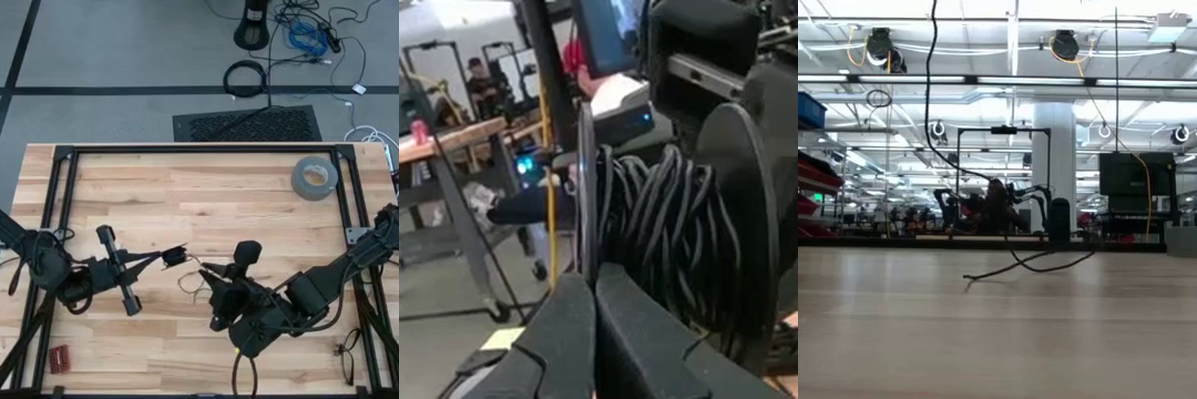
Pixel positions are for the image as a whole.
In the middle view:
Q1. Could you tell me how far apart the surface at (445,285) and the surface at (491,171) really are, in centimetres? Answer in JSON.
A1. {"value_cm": 81.9}

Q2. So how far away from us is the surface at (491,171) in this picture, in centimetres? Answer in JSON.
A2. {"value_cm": 338.2}

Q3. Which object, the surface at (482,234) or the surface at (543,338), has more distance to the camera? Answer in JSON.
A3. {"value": "surface at (482,234)"}

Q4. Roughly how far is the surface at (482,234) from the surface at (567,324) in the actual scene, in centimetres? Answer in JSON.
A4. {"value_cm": 284.1}

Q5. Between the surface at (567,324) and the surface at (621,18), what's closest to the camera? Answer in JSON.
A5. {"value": "surface at (567,324)"}

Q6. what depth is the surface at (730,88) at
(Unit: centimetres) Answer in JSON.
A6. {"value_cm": 23.4}

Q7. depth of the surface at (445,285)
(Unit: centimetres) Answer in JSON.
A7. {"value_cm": 358.1}

